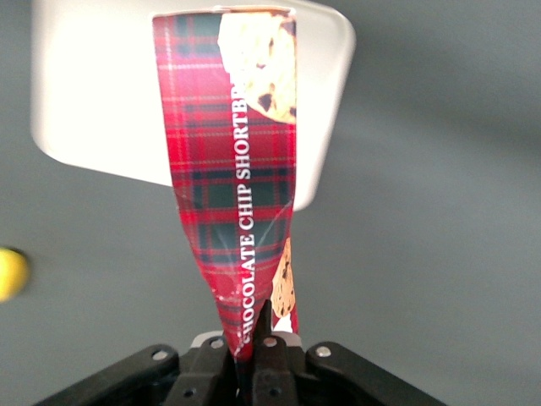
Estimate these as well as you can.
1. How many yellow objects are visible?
One
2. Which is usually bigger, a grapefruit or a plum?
A grapefruit
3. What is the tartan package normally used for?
Holding shortbread cookies
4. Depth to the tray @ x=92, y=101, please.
16.4 inches.
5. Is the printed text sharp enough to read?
Yes, mostly
